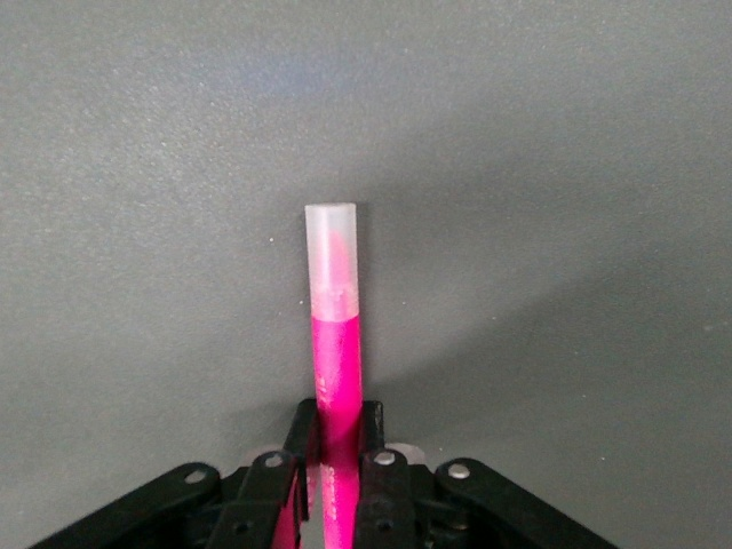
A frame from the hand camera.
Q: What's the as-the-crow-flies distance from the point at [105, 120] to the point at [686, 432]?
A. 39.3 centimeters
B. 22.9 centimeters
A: B. 22.9 centimeters
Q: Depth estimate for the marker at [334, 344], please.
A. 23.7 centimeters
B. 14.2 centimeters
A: B. 14.2 centimeters
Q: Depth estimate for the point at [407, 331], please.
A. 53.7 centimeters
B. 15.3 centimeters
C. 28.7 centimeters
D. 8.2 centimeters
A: B. 15.3 centimeters
